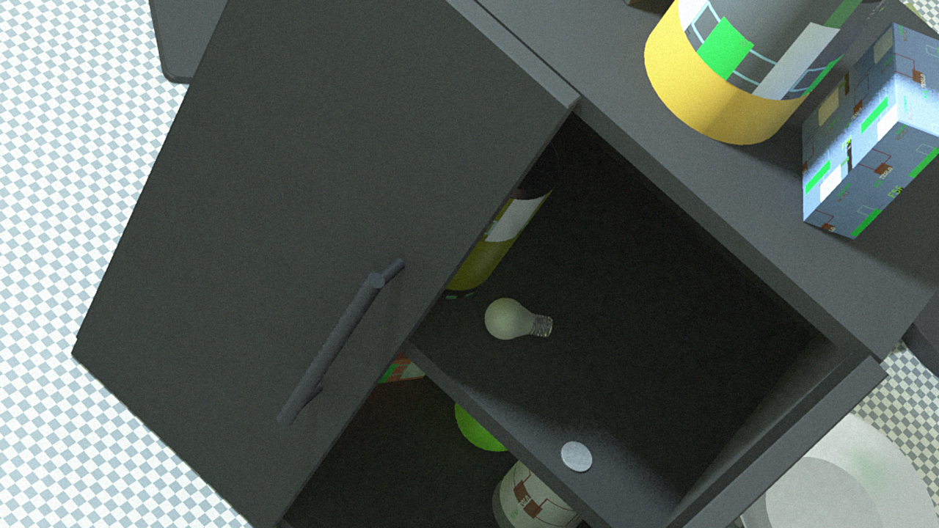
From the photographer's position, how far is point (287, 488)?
132.0 cm

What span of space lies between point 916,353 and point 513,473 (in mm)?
496

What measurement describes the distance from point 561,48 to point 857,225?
0.183 m

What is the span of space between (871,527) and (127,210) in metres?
0.677

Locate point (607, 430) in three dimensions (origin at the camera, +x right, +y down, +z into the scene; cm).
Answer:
(8.8, 10.7, 120.5)

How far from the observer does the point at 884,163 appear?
962 millimetres

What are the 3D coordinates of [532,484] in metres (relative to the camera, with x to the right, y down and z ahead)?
(0.047, 0.163, 1.394)

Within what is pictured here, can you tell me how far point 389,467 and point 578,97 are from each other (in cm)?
51.8

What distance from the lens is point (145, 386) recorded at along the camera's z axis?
1355 mm

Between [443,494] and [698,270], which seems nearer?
[698,270]

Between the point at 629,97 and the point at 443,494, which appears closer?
the point at 629,97

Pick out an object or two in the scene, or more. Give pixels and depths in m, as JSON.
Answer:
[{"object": "box", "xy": [872, 132], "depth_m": 0.959}, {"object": "bulb", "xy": [515, 320], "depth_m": 1.193}]

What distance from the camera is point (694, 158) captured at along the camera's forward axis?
998mm

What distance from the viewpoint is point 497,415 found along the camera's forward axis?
3.861 ft

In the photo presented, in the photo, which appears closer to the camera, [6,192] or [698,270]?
[698,270]

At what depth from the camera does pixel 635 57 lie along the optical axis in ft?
3.360

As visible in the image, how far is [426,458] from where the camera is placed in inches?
57.10

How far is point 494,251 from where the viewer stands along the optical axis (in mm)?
1170
